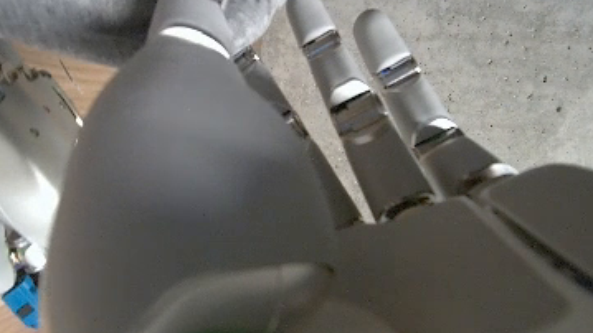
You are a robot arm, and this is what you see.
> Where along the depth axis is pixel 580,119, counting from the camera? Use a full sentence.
The estimated depth of pixel 580,119 from the camera is 818 millimeters.
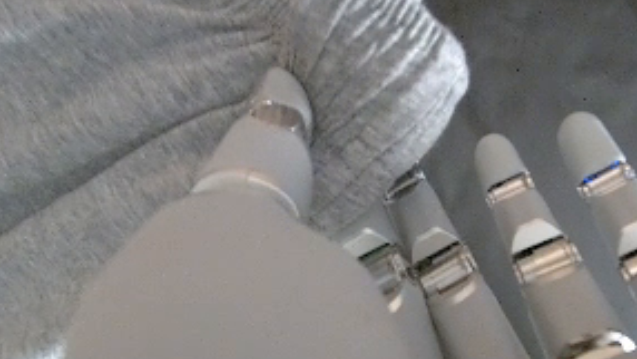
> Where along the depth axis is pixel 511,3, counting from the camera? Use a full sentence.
The estimated depth of pixel 511,3 from the camera is 583 millimeters.
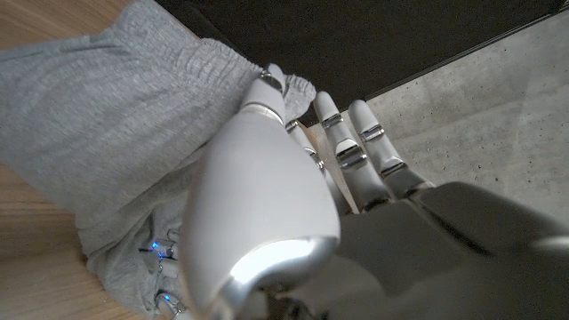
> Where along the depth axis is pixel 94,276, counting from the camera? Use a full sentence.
The estimated depth of pixel 94,276 from the camera is 222 millimeters.
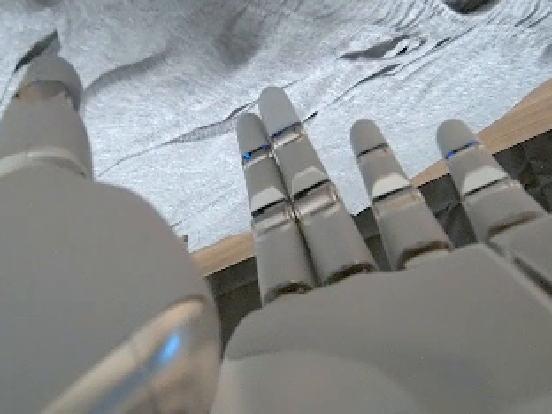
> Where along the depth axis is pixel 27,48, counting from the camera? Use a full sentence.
The estimated depth of pixel 27,48 from the camera is 181 millimeters.
